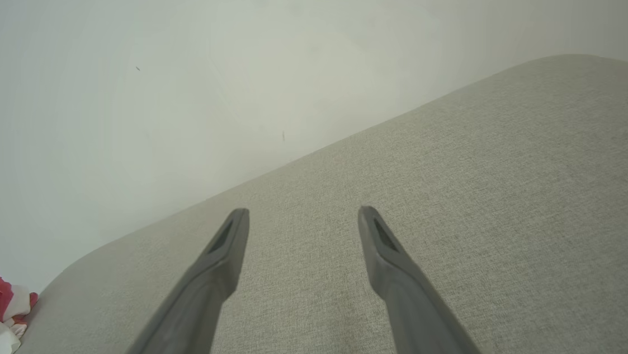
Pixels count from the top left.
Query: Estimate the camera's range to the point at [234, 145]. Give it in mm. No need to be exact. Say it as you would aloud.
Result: six hundred six millimetres
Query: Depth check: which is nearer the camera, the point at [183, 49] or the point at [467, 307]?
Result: the point at [467, 307]
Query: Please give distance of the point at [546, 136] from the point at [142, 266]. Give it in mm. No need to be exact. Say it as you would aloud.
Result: four hundred eighty-six millimetres
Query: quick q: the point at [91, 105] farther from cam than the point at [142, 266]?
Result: yes
